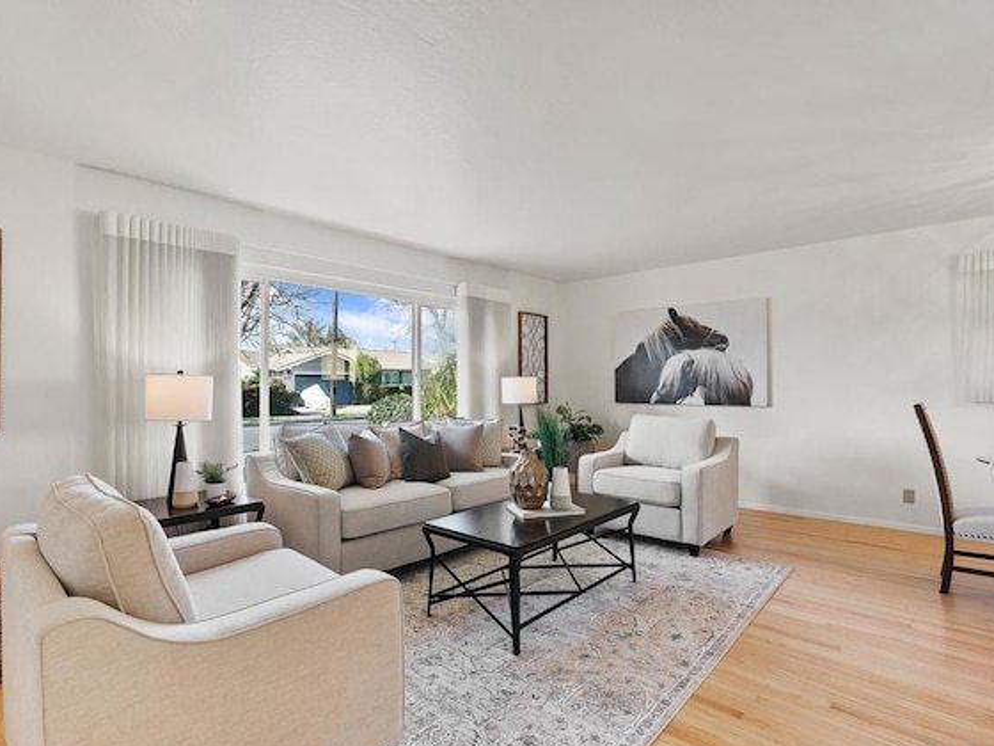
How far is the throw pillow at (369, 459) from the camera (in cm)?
338.1
